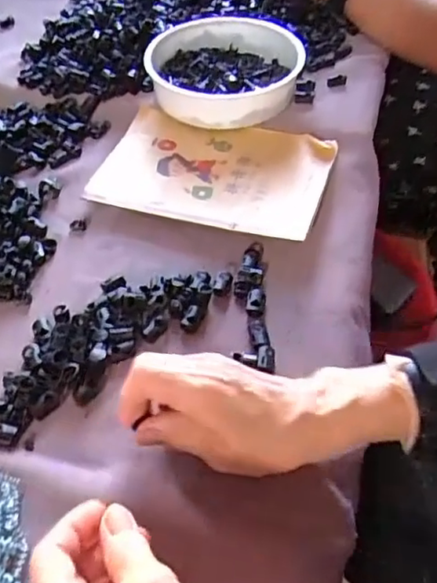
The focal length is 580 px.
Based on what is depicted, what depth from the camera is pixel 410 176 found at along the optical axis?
2.608ft

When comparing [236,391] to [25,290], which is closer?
[236,391]

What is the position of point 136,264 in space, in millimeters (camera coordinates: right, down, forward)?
(-69, -23, 482)

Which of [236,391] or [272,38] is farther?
[272,38]

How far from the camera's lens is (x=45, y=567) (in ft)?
0.88

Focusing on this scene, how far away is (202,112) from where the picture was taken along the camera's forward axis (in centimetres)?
55.1

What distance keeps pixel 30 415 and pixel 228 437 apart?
14.4cm

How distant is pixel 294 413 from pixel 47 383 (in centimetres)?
17.4

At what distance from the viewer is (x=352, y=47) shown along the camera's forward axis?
67.0cm

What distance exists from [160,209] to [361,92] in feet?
0.89

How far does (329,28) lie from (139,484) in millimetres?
576

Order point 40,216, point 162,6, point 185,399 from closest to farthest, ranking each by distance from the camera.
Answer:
point 185,399
point 40,216
point 162,6

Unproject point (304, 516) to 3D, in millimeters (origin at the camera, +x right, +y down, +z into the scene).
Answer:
(50, 132, 365)

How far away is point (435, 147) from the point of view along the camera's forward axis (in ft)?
2.55

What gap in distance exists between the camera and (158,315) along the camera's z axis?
1.452ft

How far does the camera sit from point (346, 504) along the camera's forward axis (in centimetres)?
37.3

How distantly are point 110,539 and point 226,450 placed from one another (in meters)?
0.08

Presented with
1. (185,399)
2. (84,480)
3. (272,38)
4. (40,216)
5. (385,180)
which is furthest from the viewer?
(385,180)

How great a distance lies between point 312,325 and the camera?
45.0 cm

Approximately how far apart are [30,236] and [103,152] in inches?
5.44

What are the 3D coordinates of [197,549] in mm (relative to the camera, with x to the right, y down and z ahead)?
(-13, 145, 347)

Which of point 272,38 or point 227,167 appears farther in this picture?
point 272,38

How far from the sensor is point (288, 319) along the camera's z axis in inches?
17.74
